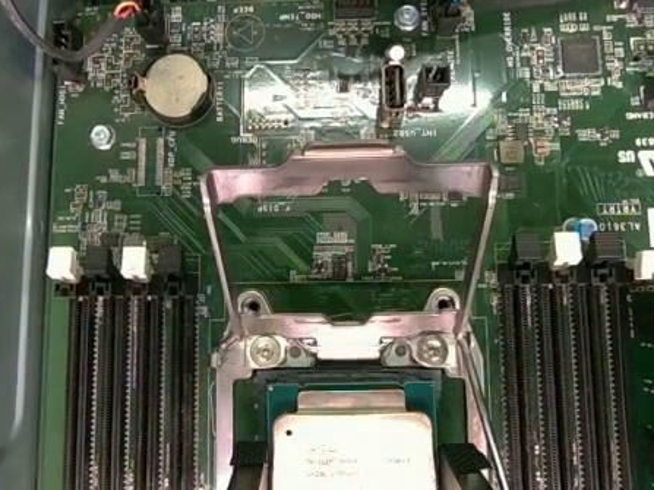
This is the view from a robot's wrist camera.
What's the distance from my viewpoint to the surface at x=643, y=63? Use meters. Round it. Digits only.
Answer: 0.17
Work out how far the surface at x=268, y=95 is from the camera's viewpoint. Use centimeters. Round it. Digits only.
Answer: 18
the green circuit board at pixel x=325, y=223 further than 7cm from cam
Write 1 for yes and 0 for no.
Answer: 1
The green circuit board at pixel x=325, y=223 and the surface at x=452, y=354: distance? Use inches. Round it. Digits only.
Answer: 2
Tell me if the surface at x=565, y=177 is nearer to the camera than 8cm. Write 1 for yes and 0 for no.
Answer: 0
